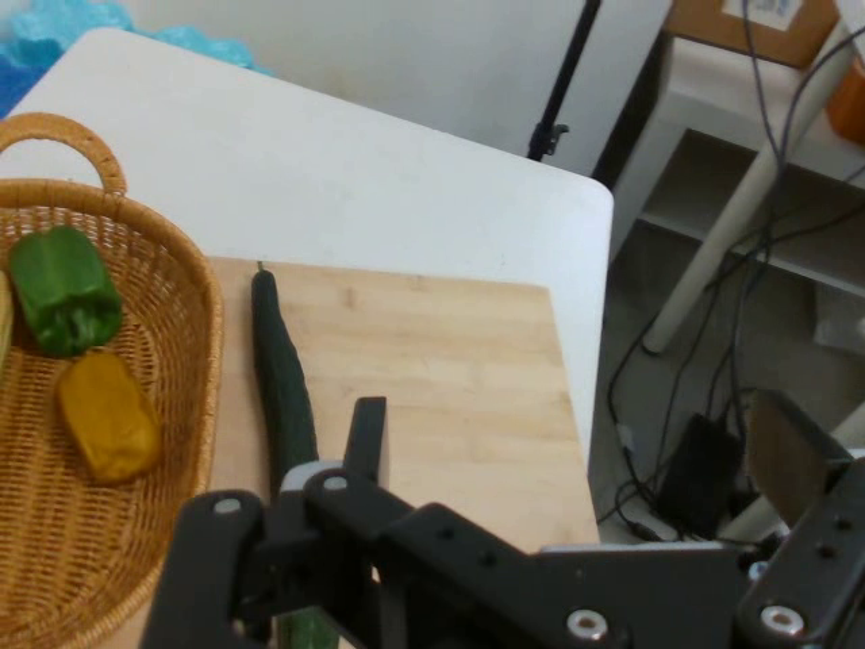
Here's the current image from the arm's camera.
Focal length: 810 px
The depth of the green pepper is 0.567 meters.
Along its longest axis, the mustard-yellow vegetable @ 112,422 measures 0.089 meters.
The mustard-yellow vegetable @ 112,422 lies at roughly 0.528 meters from the camera.
